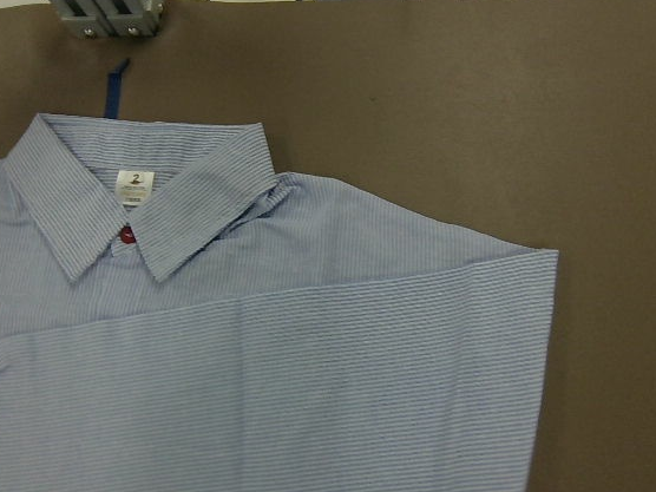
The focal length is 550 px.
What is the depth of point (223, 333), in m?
0.34
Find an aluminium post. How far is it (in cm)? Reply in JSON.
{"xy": [92, 0], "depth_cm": 36.2}
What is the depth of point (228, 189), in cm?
35.5
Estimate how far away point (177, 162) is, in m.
0.37
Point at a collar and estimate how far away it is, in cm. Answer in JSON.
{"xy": [139, 201], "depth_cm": 36.9}
